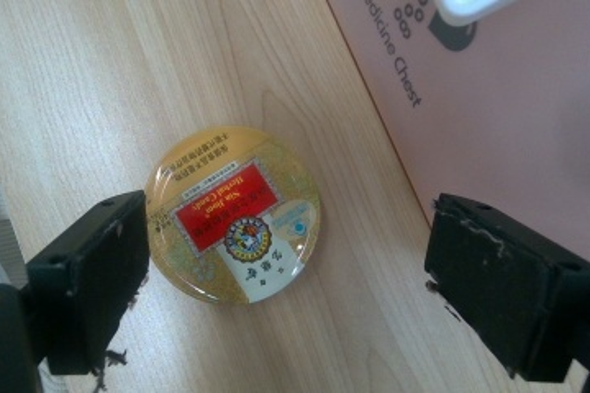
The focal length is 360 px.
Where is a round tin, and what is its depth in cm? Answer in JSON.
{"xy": [233, 200], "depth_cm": 13.9}
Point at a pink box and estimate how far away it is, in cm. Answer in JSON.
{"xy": [485, 87], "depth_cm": 10.4}
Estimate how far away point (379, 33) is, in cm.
13.9
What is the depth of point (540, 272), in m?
0.062
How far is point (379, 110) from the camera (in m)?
0.166
